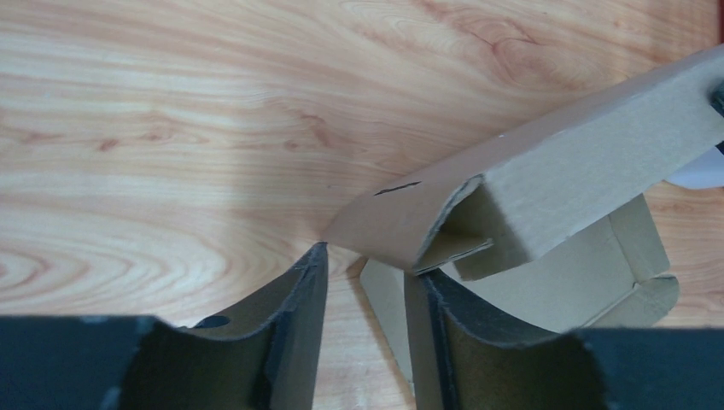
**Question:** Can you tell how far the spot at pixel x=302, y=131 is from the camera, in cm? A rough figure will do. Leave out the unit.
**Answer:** 23

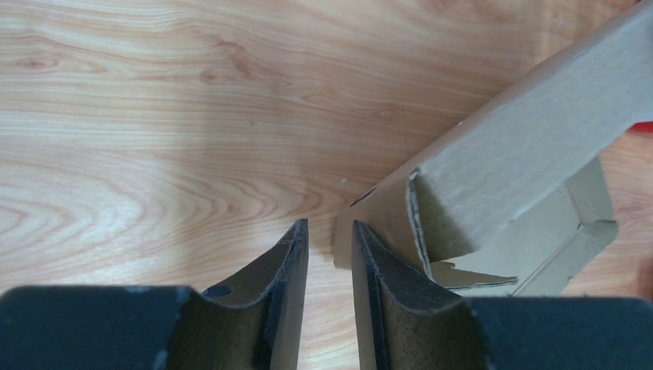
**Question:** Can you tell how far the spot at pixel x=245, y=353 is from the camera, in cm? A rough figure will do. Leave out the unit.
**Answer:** 5

